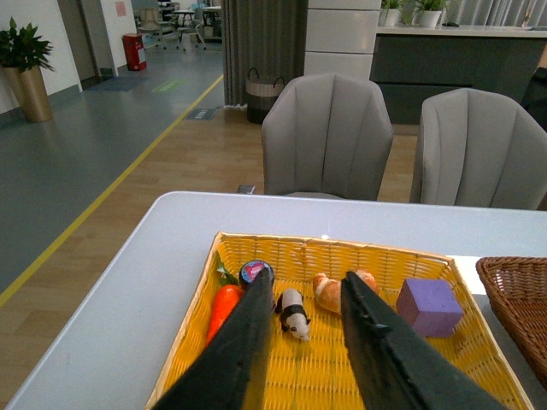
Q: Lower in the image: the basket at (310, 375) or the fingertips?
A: the basket at (310, 375)
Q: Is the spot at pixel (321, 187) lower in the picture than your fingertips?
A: no
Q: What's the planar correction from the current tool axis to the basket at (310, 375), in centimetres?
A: right 3.8 cm, down 31.8 cm
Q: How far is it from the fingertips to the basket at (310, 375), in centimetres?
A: 36.9 cm
